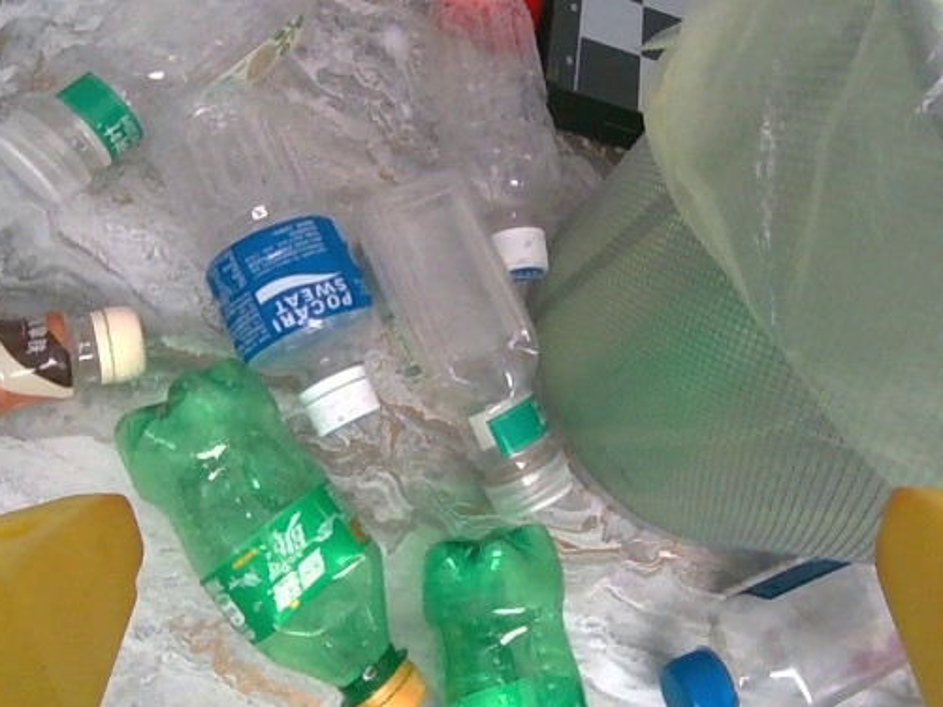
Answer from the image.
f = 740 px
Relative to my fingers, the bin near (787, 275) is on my right.
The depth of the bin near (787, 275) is 186 mm.
